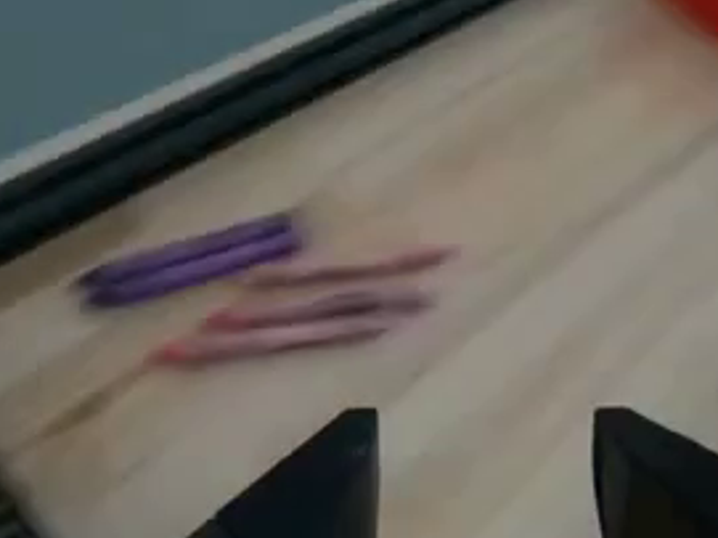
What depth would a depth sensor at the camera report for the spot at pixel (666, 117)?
458 mm
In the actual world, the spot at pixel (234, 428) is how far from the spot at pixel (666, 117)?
292 mm
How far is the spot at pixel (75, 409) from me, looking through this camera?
306 mm
